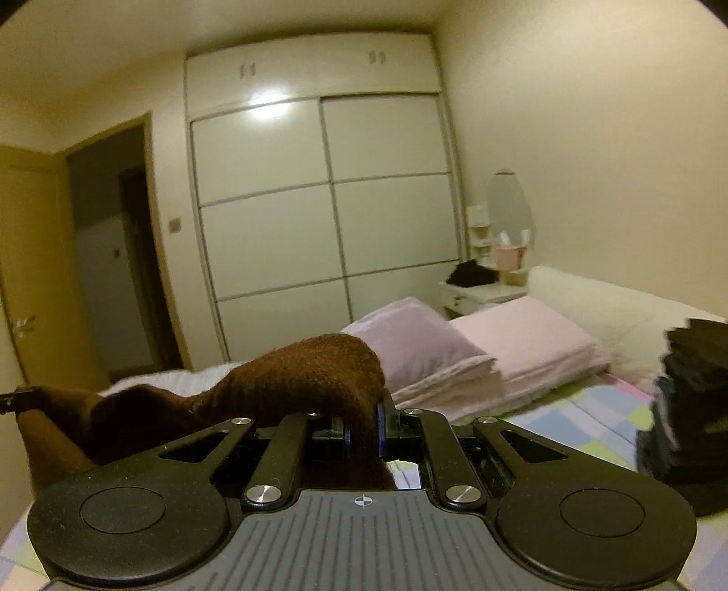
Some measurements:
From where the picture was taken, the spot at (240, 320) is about 2.06 m away.
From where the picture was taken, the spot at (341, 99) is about 1.85 m away.
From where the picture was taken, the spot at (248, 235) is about 1.96 m away.
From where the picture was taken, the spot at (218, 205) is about 1.88 m away.
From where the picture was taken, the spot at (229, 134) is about 1.78 m away.
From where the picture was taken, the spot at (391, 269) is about 2.14 m away.
